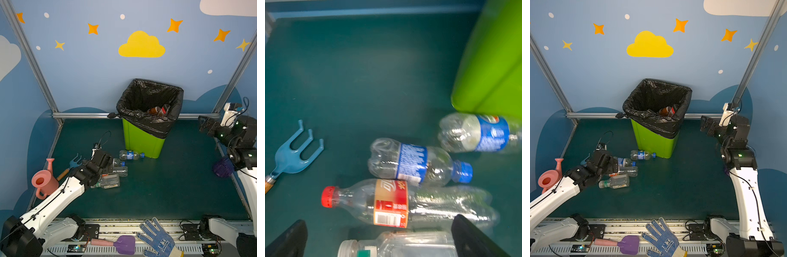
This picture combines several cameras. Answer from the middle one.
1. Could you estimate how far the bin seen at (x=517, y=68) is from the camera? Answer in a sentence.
The image puts the bin seen at (x=517, y=68) at a depth of 6.8 in.
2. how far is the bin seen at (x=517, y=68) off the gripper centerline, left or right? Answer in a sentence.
Laterally, the bin seen at (x=517, y=68) lies away from the gripper tips by 6.7 in right.
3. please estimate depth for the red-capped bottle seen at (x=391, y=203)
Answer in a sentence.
The distance between the lens and the red-capped bottle seen at (x=391, y=203) is 7.4 in.
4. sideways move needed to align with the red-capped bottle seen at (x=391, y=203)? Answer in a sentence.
The sideways correction needed to align the end effector with the red-capped bottle seen at (x=391, y=203) is 0.8 in right.
